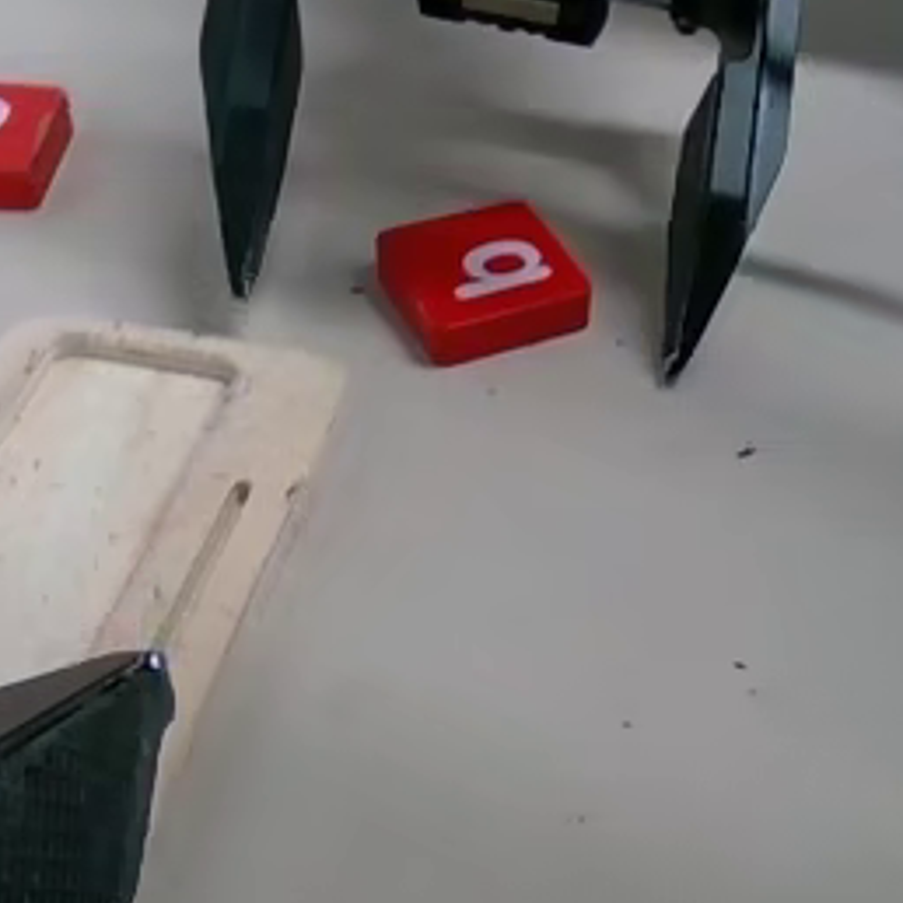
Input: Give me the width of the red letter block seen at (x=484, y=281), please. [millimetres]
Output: 33 millimetres
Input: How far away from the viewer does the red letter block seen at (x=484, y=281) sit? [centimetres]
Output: 24.0 centimetres
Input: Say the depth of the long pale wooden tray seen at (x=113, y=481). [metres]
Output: 0.213 metres
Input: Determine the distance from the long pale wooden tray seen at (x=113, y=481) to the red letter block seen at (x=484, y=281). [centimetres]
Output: 7.3 centimetres
